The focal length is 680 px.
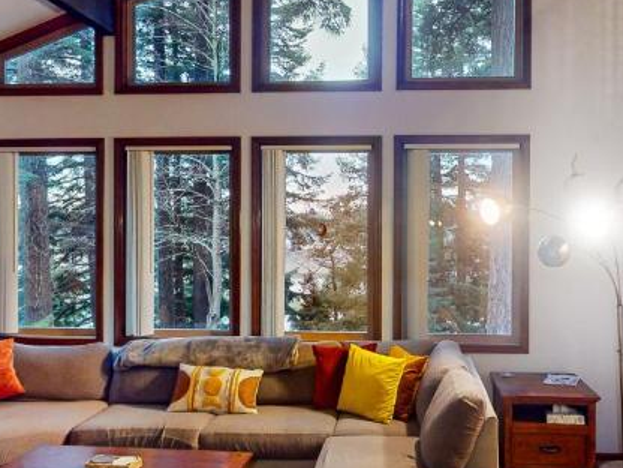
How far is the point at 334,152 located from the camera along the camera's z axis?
4.81m

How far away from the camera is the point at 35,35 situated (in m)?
5.02

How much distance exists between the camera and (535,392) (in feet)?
13.0

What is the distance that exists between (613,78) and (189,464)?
11.6ft

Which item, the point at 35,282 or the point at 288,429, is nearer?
the point at 288,429

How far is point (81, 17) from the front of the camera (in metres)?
4.47

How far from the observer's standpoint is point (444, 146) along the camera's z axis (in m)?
4.64

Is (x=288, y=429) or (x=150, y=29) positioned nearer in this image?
(x=288, y=429)

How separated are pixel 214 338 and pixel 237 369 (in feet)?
1.13

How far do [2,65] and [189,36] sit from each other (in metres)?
1.38

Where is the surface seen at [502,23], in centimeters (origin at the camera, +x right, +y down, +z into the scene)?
(133, -145, 460)

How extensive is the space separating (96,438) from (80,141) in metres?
2.18

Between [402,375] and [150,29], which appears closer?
[402,375]

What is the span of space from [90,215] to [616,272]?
3664 millimetres

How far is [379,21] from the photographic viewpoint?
466 cm

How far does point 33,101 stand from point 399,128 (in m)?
2.62

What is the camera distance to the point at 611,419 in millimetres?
4415

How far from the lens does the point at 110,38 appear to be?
496 cm

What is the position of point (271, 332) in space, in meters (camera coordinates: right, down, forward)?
(-0.26, 0.68, 4.81)

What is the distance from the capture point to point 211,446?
3771 mm

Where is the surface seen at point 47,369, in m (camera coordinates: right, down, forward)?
(-1.65, 0.86, 4.45)
